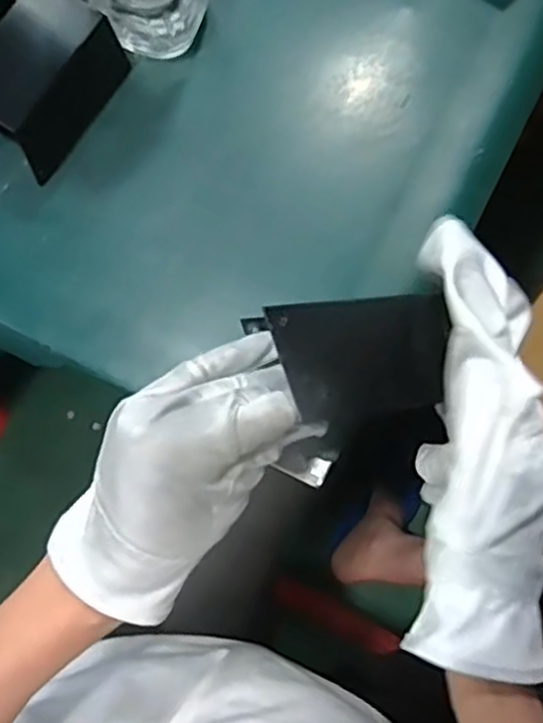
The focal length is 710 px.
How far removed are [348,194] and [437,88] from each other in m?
0.101

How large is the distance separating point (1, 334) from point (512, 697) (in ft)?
1.234

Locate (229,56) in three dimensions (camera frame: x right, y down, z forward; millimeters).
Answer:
(-29, -212, 489)

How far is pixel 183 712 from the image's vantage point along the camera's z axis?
431mm

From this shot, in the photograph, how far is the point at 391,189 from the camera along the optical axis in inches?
18.54

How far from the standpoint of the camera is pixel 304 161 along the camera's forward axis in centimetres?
47.8

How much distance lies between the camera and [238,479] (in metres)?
0.344

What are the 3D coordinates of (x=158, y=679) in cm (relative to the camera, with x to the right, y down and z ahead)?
(-7.0, 20.0, 45.9)

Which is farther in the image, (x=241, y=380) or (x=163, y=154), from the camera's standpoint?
(x=163, y=154)

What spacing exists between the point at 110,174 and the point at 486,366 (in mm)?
300

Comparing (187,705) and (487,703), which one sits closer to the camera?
(487,703)

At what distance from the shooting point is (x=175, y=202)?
1.577 ft

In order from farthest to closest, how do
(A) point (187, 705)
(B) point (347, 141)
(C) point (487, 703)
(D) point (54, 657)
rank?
1. (B) point (347, 141)
2. (A) point (187, 705)
3. (D) point (54, 657)
4. (C) point (487, 703)

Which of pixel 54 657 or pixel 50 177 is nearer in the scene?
pixel 54 657

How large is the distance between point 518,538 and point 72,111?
0.378m

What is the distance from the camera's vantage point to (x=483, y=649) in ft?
0.950

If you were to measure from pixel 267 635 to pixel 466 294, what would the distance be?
1.479 ft

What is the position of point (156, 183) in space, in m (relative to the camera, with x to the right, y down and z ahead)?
(-0.077, -0.120, 0.481)

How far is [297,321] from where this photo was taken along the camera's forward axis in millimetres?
333

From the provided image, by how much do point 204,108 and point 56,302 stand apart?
165 millimetres

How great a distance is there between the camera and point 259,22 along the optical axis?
19.35 inches

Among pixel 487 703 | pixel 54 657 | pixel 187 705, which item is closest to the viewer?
pixel 487 703

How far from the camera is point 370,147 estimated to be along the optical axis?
0.478 metres
